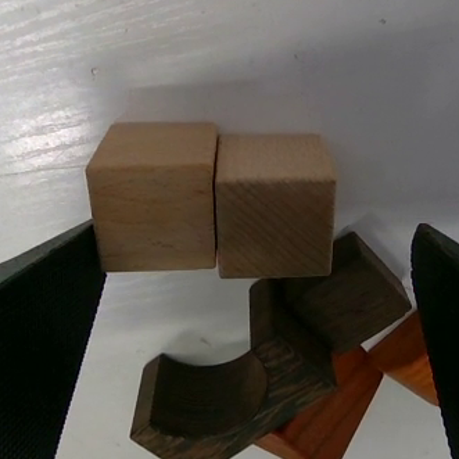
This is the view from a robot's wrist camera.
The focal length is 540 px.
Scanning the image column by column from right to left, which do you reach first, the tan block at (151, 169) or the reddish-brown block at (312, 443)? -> the reddish-brown block
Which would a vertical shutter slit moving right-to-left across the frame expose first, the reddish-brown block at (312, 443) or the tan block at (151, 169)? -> the reddish-brown block
